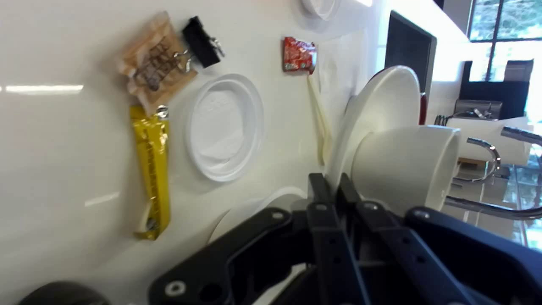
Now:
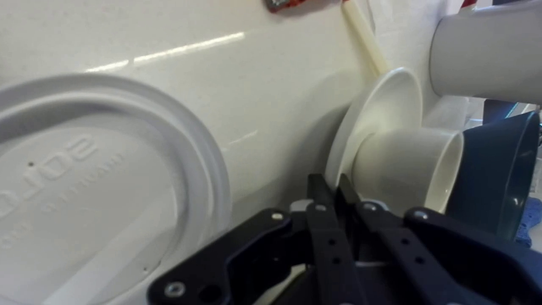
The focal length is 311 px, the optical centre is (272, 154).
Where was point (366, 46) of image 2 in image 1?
[316, 97]
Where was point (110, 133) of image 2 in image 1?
[231, 99]
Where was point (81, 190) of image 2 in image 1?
[220, 116]
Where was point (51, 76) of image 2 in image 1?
[233, 74]
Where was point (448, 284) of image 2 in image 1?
on the gripper
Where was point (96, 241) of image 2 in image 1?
[218, 138]
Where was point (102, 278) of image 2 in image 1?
[216, 154]
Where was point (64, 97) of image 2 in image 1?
[231, 82]
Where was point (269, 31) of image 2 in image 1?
[281, 79]
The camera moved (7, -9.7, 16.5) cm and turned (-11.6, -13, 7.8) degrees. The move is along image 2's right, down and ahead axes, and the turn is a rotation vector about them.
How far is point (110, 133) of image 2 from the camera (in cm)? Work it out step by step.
Same point in image 1: (231, 99)
Lens distortion: small
With the camera's turn undone = (231, 99) rotated by (11.6, 13, -7.8) degrees = (290, 33)
Disparity in x = 290 - 110 = 180 px
Pixels from centre = 290 - 272 = 18 px
Depth = (focal length * move right - pixels from centre * move ahead) / disparity = (311 * 7 - 18 * 16.5) / 180 = (2177 - 297) / 180 = 1880 / 180 = 10.4 cm
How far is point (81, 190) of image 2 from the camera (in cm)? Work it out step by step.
Same point in image 1: (220, 116)
Lens distortion: small
With the camera's turn undone = (220, 116) rotated by (11.6, 13, -7.8) degrees = (281, 53)
Disparity in x = 281 - 81 = 200 px
Pixels from centre = 281 - 272 = 9 px
Depth = (focal length * move right - pixels from centre * move ahead) / disparity = (311 * 7 - 9 * 16.5) / 200 = (2177 - 148.5) / 200 = 2028.5 / 200 = 10.1 cm
